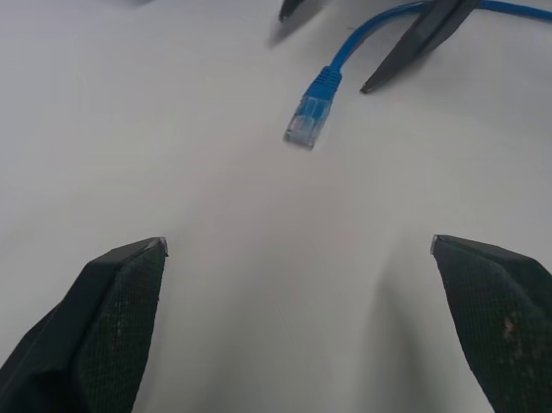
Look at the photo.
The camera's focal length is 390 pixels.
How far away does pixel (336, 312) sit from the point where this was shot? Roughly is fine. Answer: About 0.11m
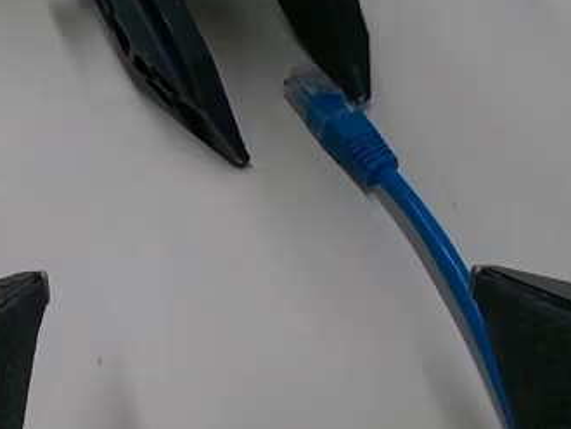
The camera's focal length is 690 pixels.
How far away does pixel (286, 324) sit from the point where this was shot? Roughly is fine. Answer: About 0.16m
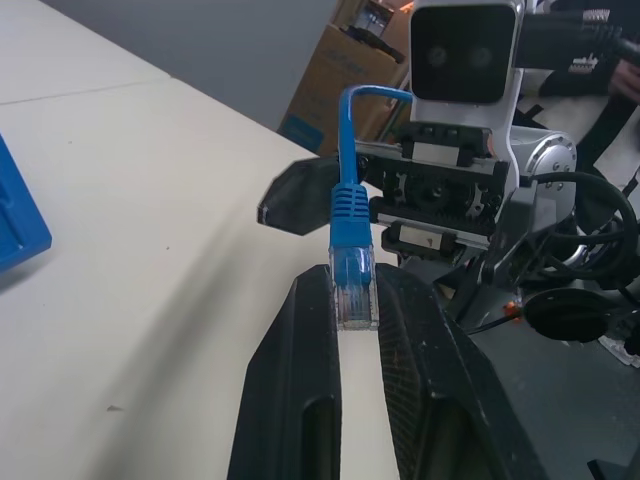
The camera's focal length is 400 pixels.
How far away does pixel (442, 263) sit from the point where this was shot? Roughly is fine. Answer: About 0.18m
